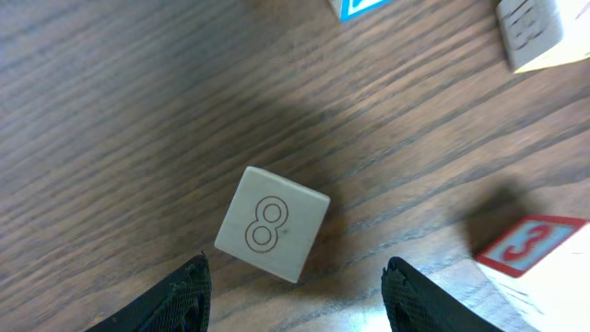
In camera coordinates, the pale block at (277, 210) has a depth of 3.8 inches.
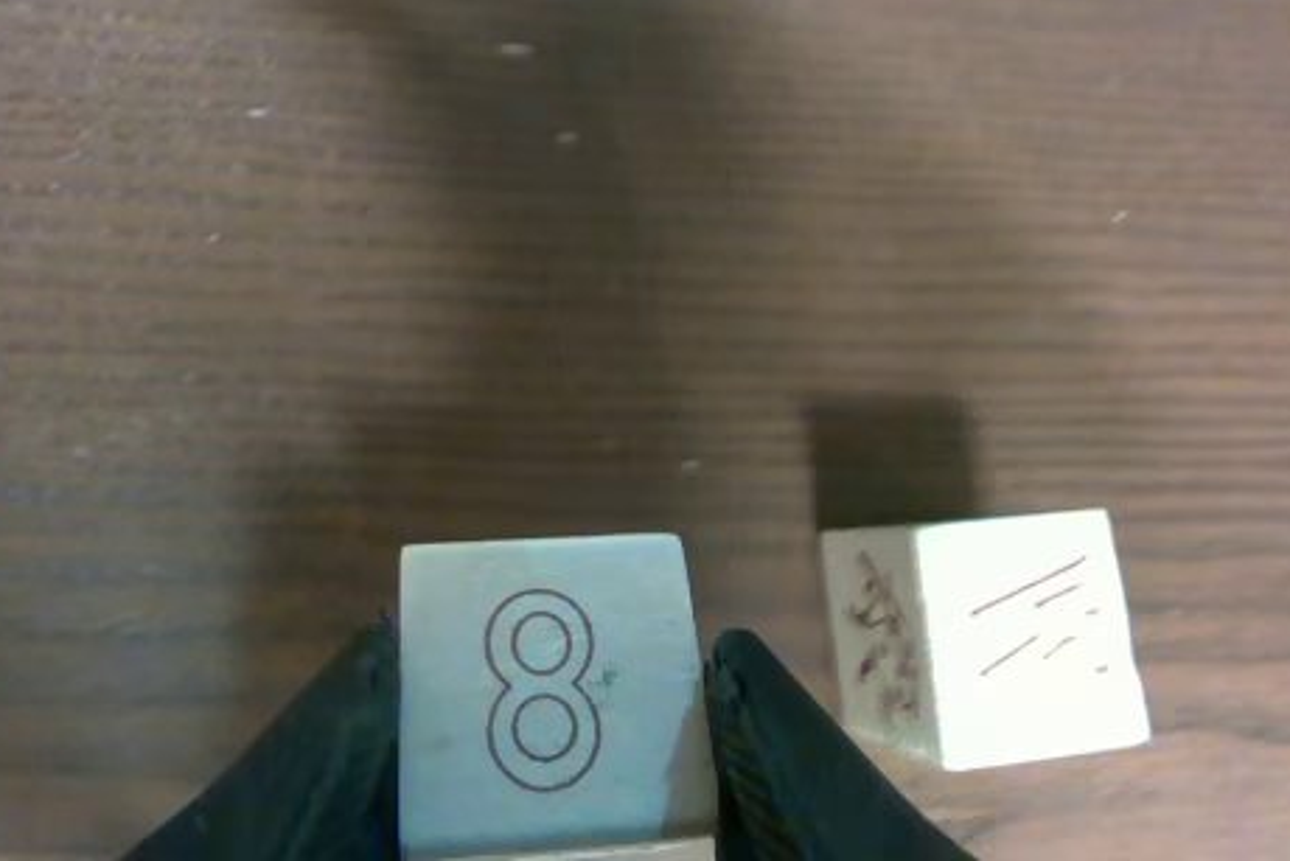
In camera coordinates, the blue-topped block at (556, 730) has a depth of 3.4 inches.
